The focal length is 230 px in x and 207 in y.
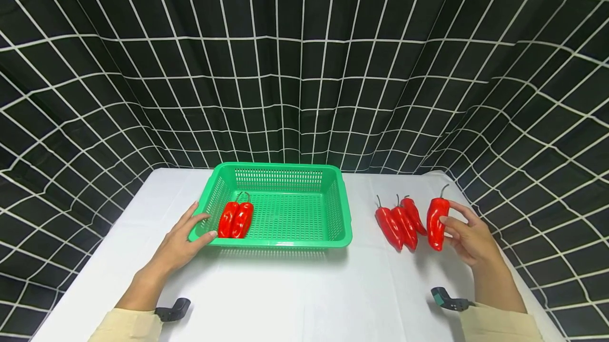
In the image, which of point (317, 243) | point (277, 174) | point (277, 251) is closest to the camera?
point (317, 243)

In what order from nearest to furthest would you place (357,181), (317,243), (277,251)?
(317,243) < (277,251) < (357,181)

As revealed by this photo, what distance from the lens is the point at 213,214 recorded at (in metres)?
0.543

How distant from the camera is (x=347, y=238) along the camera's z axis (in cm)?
47.5

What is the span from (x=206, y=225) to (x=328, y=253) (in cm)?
29.8

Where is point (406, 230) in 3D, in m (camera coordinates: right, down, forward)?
(0.272, 0.167, 0.572)

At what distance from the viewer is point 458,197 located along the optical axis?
2.258 ft

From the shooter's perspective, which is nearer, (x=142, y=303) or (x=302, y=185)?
(x=142, y=303)

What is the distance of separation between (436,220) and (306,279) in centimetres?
31.0

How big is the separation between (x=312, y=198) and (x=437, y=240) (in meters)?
0.331

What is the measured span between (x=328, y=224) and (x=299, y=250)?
0.107 metres

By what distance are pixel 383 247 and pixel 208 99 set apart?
599 millimetres

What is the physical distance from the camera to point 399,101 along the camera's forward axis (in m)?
0.571

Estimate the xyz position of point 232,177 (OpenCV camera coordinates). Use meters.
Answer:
(-0.193, 0.020, 0.654)

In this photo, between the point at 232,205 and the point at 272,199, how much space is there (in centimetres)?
11.3

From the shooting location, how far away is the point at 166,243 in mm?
441

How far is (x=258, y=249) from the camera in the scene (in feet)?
1.792

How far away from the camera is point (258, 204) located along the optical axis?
64.3 centimetres

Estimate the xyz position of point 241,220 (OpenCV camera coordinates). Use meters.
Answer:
(-0.147, 0.139, 0.571)

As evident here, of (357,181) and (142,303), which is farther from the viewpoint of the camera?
(357,181)

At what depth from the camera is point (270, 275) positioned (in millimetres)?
513

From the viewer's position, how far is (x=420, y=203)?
672mm

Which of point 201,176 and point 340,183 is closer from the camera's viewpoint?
point 340,183
